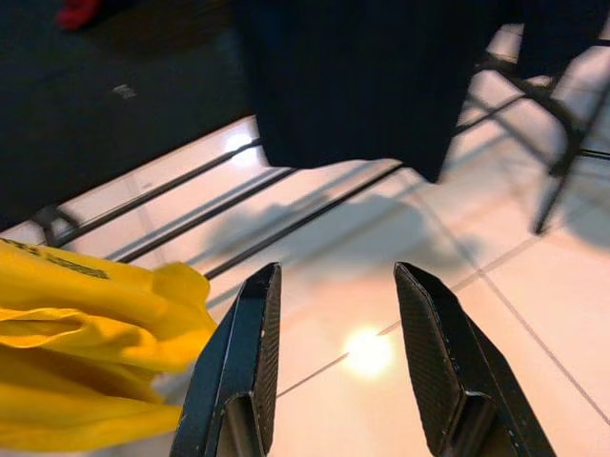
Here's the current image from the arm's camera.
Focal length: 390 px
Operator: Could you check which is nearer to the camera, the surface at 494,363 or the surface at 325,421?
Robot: surface at 494,363
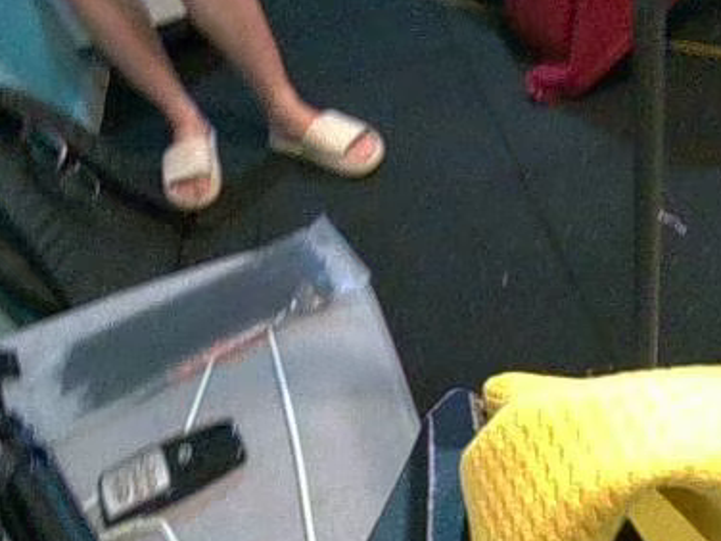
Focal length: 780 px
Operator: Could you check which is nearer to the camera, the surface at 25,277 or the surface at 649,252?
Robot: surface at 649,252
